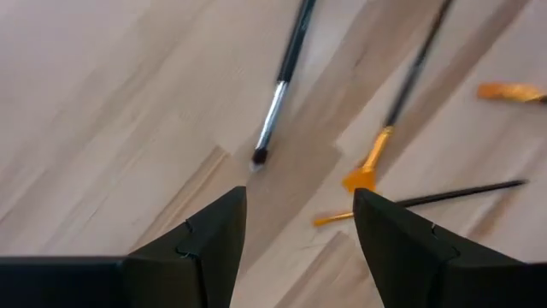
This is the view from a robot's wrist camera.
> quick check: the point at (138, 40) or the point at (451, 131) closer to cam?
The point at (138, 40).
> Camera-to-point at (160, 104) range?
About 15.8 cm.
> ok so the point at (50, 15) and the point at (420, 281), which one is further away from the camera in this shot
The point at (50, 15).
